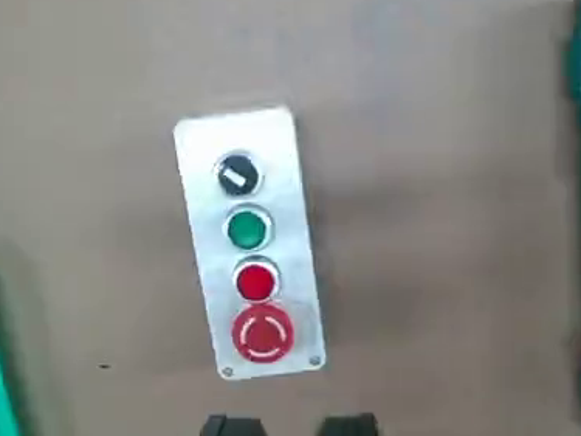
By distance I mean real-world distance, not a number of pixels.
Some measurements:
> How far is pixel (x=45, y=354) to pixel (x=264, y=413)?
approx. 17.5cm
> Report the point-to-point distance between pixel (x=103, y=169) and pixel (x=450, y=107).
approx. 25.0cm
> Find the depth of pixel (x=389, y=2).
approx. 41.1cm
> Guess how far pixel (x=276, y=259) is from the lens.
approx. 37.6cm
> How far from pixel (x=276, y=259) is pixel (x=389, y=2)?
approx. 19.1cm
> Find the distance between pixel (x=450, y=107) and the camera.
approx. 42.2cm
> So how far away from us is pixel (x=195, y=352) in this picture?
approx. 46.2cm
